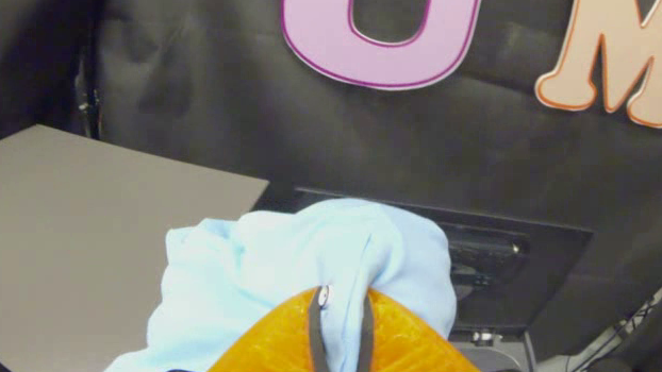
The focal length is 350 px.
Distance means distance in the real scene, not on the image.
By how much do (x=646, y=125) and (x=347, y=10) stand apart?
20.43 inches

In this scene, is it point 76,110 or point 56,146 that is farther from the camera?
point 76,110

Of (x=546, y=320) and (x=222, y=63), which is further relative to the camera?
(x=546, y=320)

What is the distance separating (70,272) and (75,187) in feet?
0.383

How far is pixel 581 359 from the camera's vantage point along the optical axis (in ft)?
2.402

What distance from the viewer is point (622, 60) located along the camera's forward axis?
0.337 m

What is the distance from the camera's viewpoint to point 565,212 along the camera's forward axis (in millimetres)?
494

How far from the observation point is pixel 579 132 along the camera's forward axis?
0.419 meters

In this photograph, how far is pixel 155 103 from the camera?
0.509 meters

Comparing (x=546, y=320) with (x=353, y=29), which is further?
(x=546, y=320)

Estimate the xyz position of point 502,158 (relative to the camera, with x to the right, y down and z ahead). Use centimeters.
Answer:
(25.3, -4.2, 47.0)

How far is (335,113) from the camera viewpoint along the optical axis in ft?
1.585

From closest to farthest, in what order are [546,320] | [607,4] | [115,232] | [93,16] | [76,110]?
[115,232] → [607,4] → [93,16] → [76,110] → [546,320]

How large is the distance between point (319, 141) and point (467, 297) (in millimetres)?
321

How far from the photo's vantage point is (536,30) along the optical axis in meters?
0.357

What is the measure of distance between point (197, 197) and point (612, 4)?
1.940ft

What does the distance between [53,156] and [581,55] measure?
0.687m

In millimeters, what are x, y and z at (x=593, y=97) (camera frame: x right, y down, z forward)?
(380, -138, 384)

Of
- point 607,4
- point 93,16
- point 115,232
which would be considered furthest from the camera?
point 93,16

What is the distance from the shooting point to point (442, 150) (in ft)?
1.581

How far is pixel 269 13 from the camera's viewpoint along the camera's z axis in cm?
41.6

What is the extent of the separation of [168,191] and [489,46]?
0.427 m

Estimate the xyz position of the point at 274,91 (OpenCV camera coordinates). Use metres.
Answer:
(-0.084, -0.155, 0.482)
